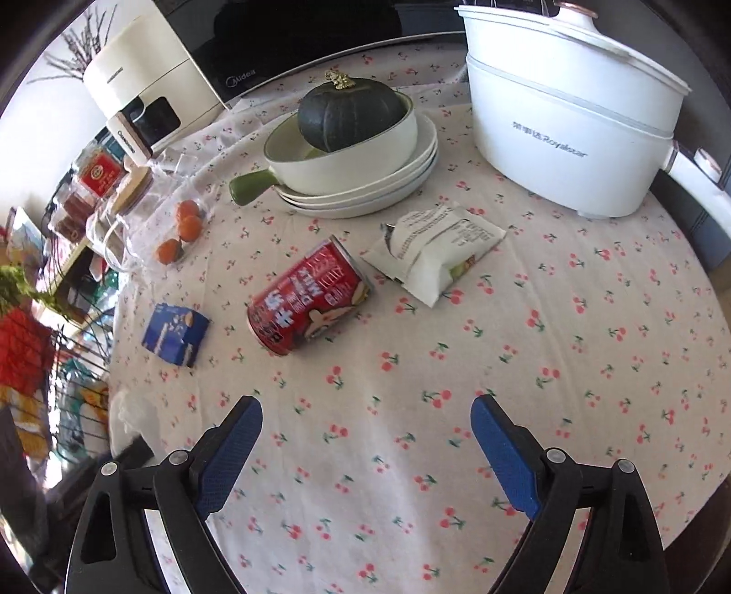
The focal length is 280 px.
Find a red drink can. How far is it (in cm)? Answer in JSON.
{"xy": [323, 287], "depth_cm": 17.7}
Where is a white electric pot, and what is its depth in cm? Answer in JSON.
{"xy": [554, 139], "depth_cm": 14.4}
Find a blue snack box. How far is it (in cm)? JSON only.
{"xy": [176, 331], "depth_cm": 23.6}
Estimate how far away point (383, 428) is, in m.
0.175
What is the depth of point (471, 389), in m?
0.168
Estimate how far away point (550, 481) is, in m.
0.058
